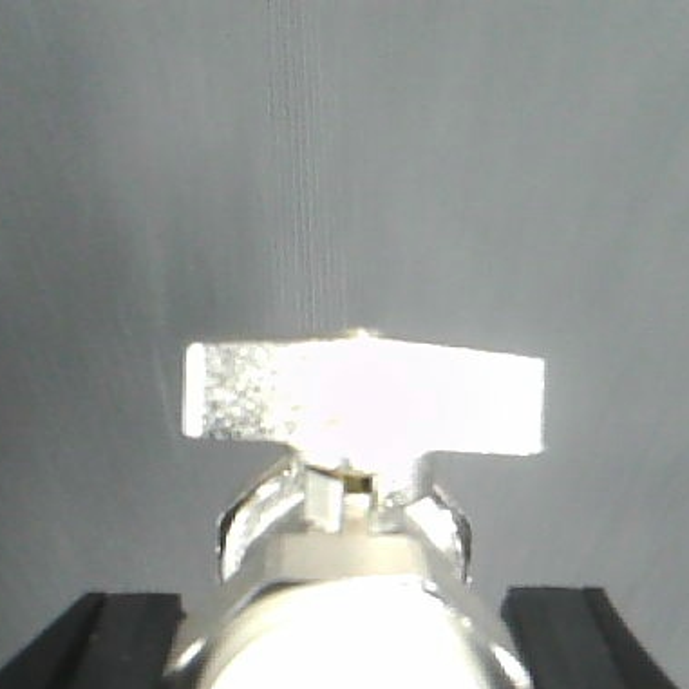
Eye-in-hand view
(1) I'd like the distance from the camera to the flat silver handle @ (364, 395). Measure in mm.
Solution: Around 115 millimeters.
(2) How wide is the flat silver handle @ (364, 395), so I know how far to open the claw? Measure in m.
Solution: 0.018 meters, roughly.
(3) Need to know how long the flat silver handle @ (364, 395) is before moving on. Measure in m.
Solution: That's around 0.049 meters.
